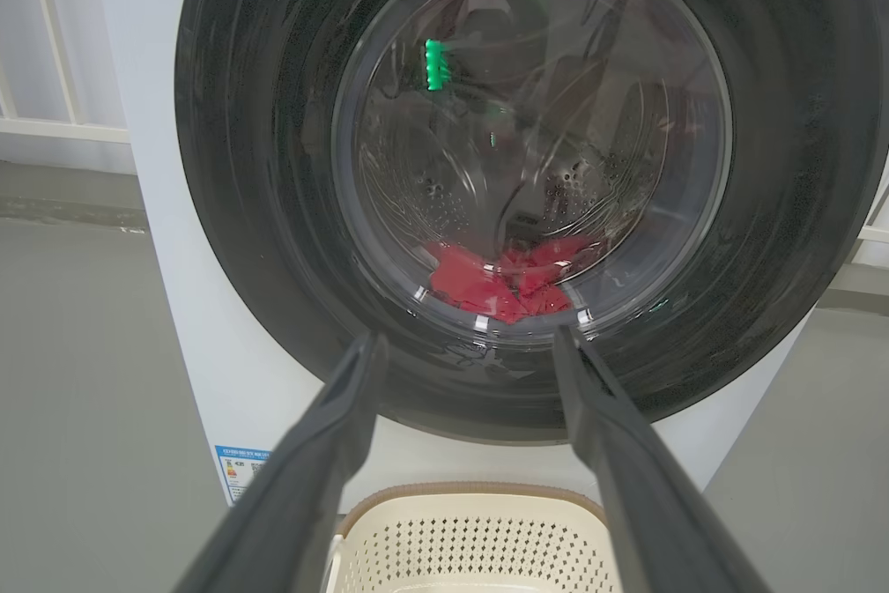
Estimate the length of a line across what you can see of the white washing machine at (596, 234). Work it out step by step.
True span ≈ 50.2 cm
Endpoints: (152, 234), (855, 234)
Span in pixels = 855 − 152 = 703 px
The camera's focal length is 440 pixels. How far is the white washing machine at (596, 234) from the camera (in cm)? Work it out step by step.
Depth = focal length × true span / span in pixels = 440 × 50.2 / 703 = 31.4 cm
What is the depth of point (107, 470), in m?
0.49
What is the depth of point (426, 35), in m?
0.29
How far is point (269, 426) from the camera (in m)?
0.42
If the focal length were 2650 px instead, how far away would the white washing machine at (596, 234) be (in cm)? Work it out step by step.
Depth = focal length × true span / span in pixels = 2650 × 50.2 / 703 = 189.2 cm
